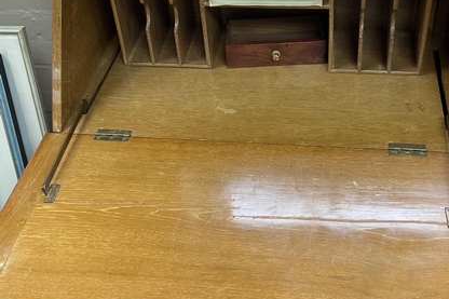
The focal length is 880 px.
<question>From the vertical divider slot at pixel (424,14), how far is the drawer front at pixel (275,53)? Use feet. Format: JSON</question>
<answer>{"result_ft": 1.0}</answer>
